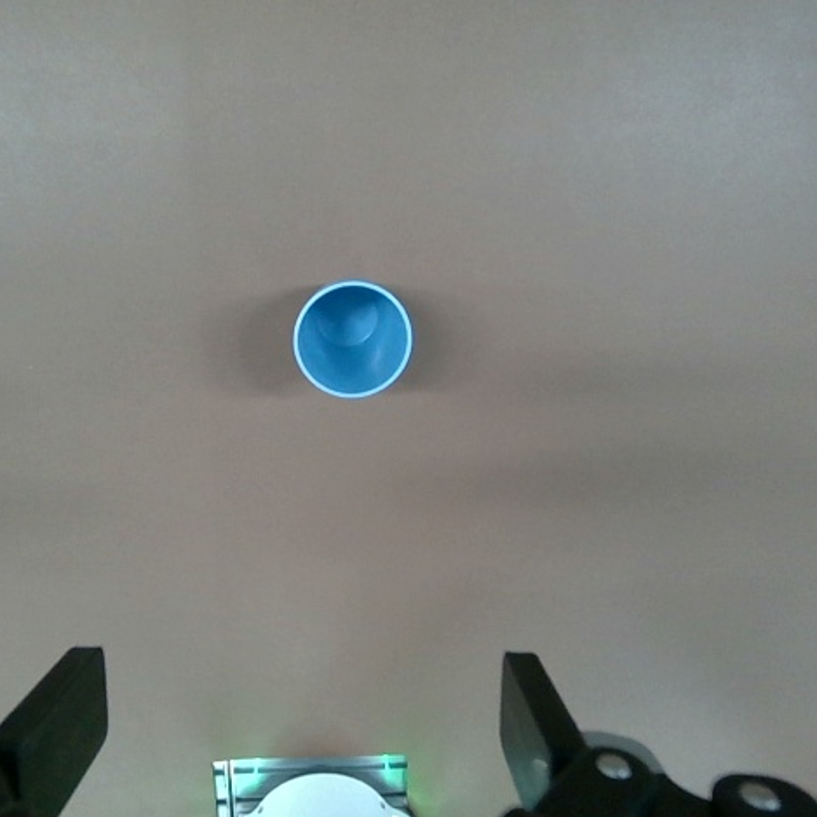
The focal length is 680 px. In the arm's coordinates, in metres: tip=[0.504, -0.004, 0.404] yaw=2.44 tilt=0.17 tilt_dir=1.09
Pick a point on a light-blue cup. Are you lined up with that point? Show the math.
Light-blue cup: pixel (352, 338)
Going straight down, the gripper lands at: (317, 384)
Error right in the image: about 0.028 m
Error up in the image: about 0.015 m
Image right, in the arm's axes = (cos(yaw), sin(yaw)) = (cos(2.44), sin(2.44)) = (-0.764, 0.645)
Image up, in the arm's axes = (-sin(yaw), cos(yaw)) = (-0.645, -0.764)
Move = error right * image right + error up * image up = 0.028 * (-0.764, 0.645) + 0.015 * (-0.645, -0.764) = (-0.031, 0.007) m
Goal = tip + move = (0.504, -0.004) + (-0.031, 0.007) = (0.473, 0.003) m
Length of the move = sqrt((-0.031)^2 + 0.007^2) = 0.032 m
Lined up (within 0.02 m)? 0.032 >= 0.02, so no
